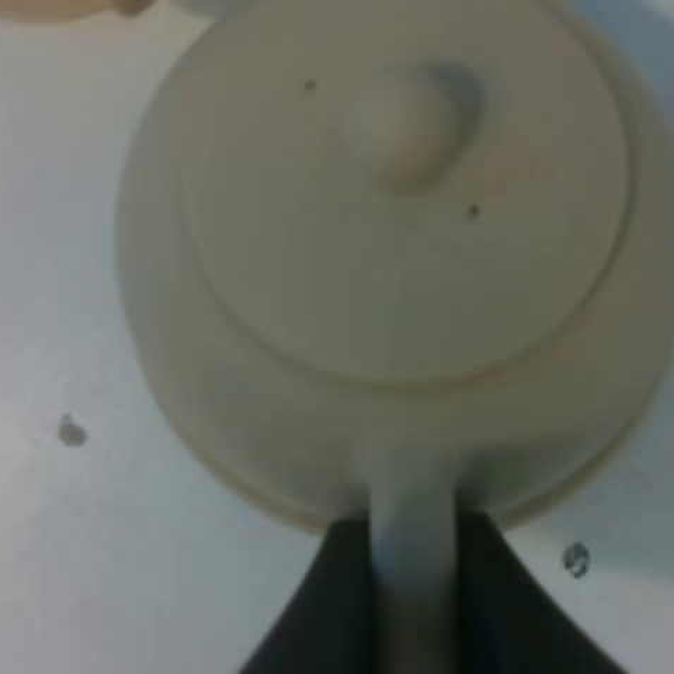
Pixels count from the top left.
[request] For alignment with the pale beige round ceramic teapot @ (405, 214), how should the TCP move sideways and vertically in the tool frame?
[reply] 0.4cm right, then 3.6cm up
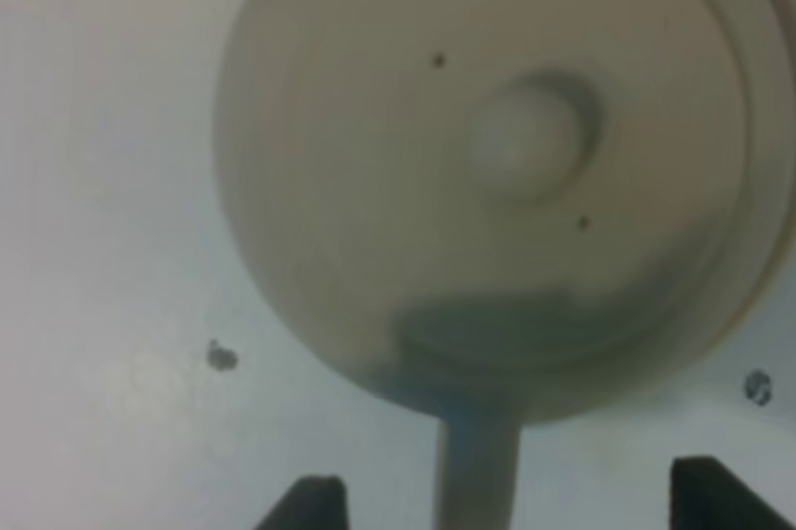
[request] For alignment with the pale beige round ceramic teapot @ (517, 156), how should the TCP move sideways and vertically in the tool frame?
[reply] 0.9cm right, then 3.0cm up
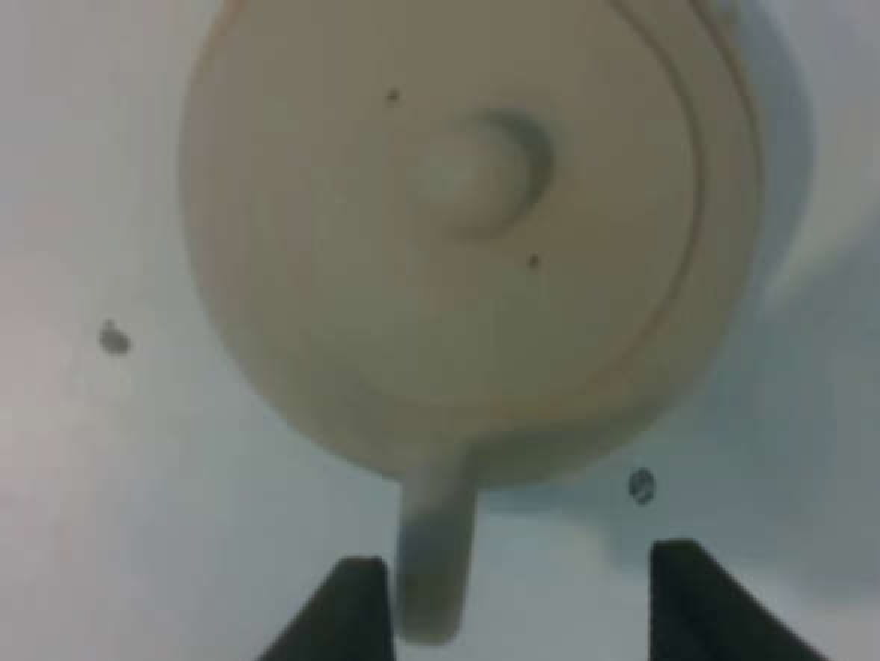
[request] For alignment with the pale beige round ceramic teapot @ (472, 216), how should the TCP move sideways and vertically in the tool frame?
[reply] 0.2cm left, then 3.2cm up
